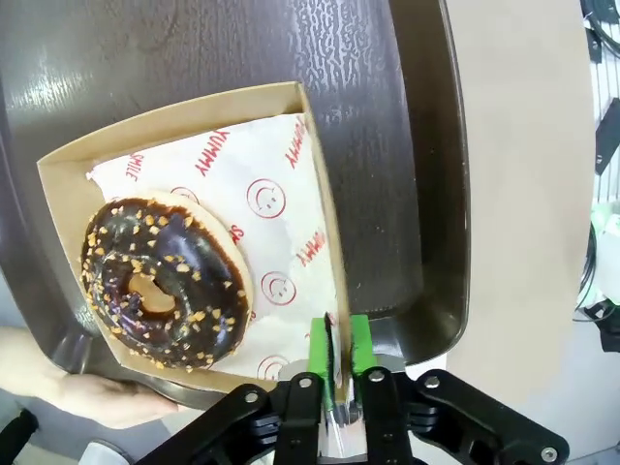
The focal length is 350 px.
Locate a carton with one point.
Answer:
(185, 116)

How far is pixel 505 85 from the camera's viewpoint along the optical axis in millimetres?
330

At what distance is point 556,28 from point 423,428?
45.6 centimetres

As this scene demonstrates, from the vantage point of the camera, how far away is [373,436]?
0.076 metres

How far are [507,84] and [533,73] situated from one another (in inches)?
1.69

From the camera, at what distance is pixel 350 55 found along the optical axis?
11.84 inches

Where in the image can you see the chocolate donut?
(166,281)

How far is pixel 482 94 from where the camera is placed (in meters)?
0.336

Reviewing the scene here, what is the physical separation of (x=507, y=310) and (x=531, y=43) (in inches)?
14.19

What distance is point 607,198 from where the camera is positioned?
0.500m

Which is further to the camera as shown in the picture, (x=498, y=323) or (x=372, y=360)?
(x=498, y=323)

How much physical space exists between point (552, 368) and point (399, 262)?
16.19 inches

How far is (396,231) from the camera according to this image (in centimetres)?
37.7

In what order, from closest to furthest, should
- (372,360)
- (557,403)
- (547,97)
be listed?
(372,360)
(547,97)
(557,403)

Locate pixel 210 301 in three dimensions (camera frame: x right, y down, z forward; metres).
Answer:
(-0.043, 0.028, 0.146)

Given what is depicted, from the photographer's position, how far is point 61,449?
233.7 centimetres

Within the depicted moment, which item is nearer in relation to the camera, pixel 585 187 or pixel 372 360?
pixel 372 360

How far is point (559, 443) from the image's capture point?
6.1 centimetres

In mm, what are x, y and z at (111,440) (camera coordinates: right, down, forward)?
(-1535, 1579, 2103)
